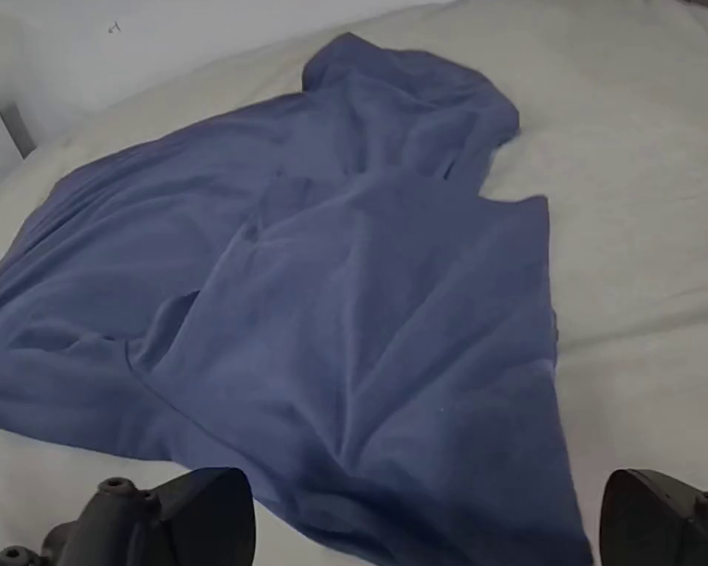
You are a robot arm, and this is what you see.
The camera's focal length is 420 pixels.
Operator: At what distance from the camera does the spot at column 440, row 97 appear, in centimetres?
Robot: 34 centimetres
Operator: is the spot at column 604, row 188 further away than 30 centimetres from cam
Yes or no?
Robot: no
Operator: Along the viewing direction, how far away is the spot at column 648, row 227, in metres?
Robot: 0.18 metres
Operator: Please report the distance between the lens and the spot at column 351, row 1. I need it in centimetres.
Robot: 101 centimetres
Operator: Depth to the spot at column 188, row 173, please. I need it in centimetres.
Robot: 38 centimetres
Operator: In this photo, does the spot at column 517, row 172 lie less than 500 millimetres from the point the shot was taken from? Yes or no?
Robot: yes
